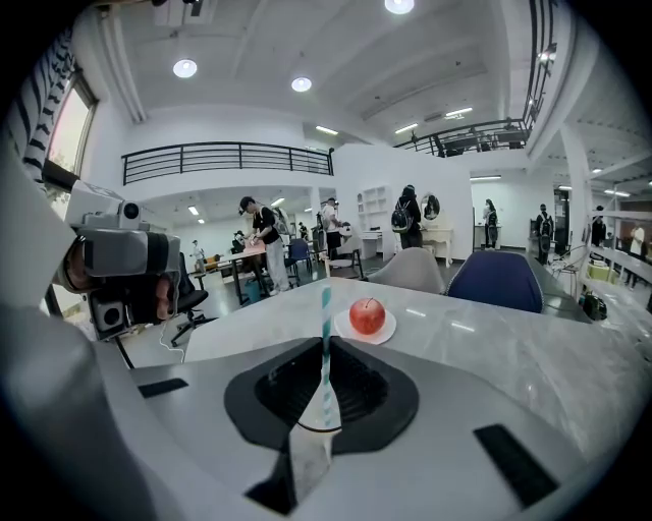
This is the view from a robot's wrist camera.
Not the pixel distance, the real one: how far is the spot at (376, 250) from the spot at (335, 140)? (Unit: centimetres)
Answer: ~456.6 cm.
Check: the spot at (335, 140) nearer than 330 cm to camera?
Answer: No.
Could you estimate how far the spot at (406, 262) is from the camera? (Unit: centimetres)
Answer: ~90.2 cm.
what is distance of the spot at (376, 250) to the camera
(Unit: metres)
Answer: ~4.397 m.
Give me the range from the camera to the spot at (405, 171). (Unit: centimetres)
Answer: ~316.4 cm.
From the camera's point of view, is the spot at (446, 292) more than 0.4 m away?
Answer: Yes.
